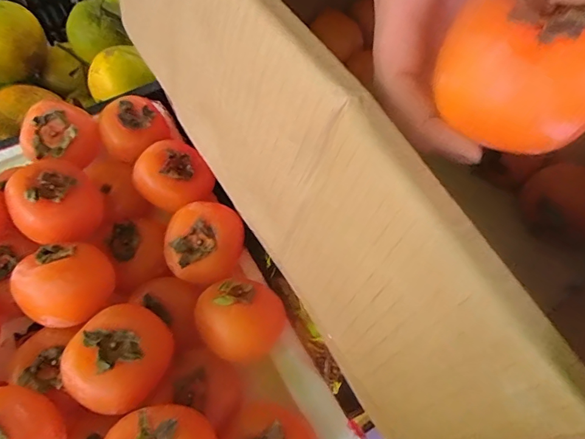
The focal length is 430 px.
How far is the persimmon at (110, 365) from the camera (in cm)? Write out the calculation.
Edges: (156, 315), (78, 403)
Actual size ≈ 8.3 cm
Apparent size = √((156 − 78)² + (403 − 315)²) = 118 px
Distance from the camera = focal length × actual size / apparent size = 430 × 8.3 / 118 = 30.2 cm
